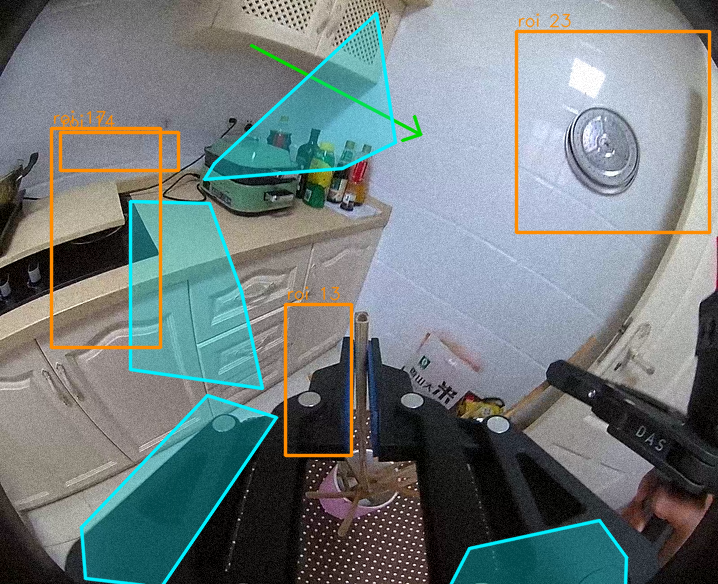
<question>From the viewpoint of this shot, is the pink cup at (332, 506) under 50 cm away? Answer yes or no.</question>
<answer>Yes</answer>
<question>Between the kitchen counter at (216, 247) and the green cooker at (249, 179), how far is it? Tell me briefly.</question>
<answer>The distance is about 23.1 cm.</answer>
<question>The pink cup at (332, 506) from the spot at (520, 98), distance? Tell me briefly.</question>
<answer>Around 115.3 cm, point to point.</answer>
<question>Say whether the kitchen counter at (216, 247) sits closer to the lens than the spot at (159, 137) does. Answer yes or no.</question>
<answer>Yes</answer>
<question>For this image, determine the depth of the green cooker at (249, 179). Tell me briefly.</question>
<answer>Looks like 69.9 cm.</answer>
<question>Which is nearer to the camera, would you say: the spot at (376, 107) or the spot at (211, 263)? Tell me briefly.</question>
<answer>It looks like the spot at (211, 263) is nearer.</answer>
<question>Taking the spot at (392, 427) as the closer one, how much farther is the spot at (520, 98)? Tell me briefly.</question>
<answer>The spot at (520, 98) is farther by 60.7 cm.</answer>
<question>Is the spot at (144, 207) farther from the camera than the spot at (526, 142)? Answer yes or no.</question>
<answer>No</answer>
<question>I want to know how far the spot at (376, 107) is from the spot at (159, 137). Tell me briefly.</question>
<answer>My estimate is 86.3 cm.</answer>
